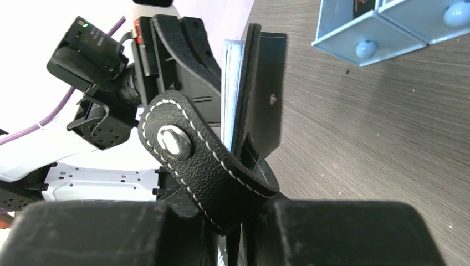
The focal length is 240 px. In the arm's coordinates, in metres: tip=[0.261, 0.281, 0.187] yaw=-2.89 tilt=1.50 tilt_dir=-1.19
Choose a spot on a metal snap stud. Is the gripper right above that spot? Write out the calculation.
Metal snap stud: pixel (173, 139)
Spot straight below the gripper: (397, 198)
Gap right in the picture ≈ 0.070 m (as if seen from straight overhead; perspective puts the point's pixel left of the landing spot)
Gap up in the picture ≈ -0.033 m (as if seen from straight overhead; perspective puts the point's pixel above the landing spot)
Picture right, in the arm's axes = (cos(yaw), sin(yaw)) = (cos(-2.89), sin(-2.89)) = (-0.969, -0.249)
Picture up, in the arm's axes = (-sin(yaw), cos(yaw)) = (0.249, -0.969)
Move = gap right × picture right + gap up × picture up = 0.070 × (-0.969, -0.249) + (-0.033) × (0.249, -0.969) = (-0.076, 0.015) m
New position = tip + move = (0.261, 0.281) + (-0.076, 0.015) = (0.185, 0.296) m
Length of the move = √((-0.076)² + 0.015²) = 0.077 m
Lined up (within 0.02 m)? 0.077 ≥ 0.02, so no
